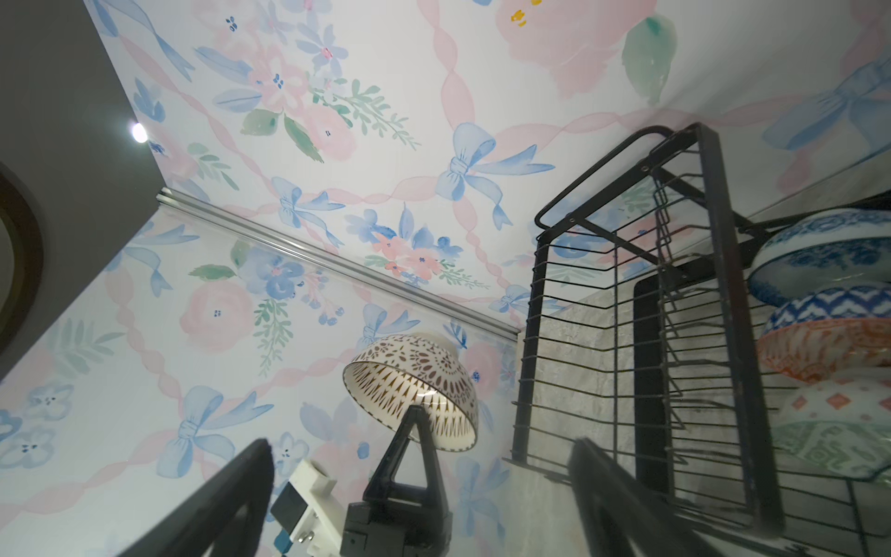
For the blue-and-white bowl @ (790,269), what's the left/right correction for the gripper in inches?
Answer: 14.4 inches right, more or less.
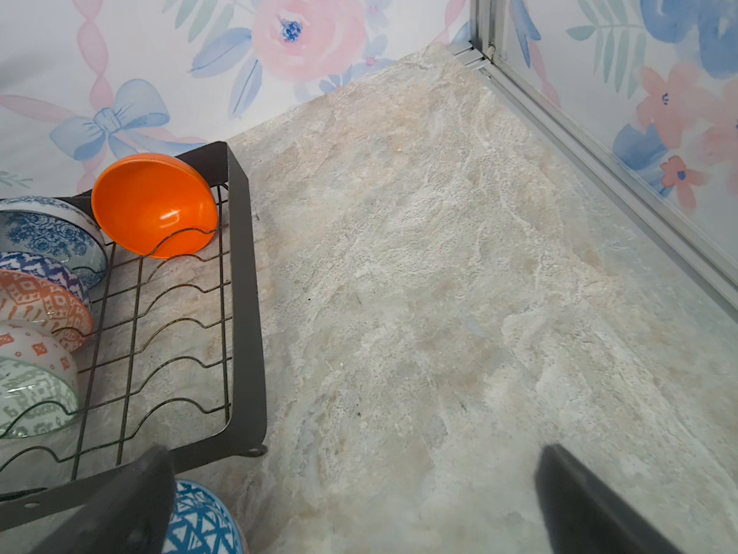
For the blue-and-white bowl @ (44,227), what's the left/right correction for the gripper in inches?
Answer: 12.1 inches left, more or less.
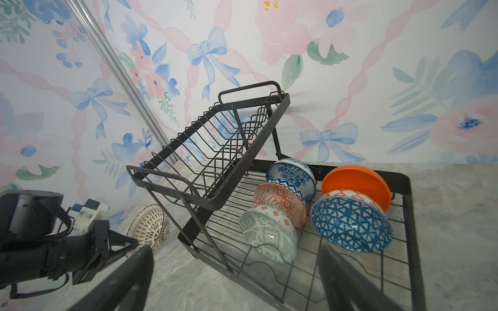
For the plain orange bowl @ (355,177), what's the left/right correction for the gripper in inches?
Answer: 9.4 inches right, more or less.
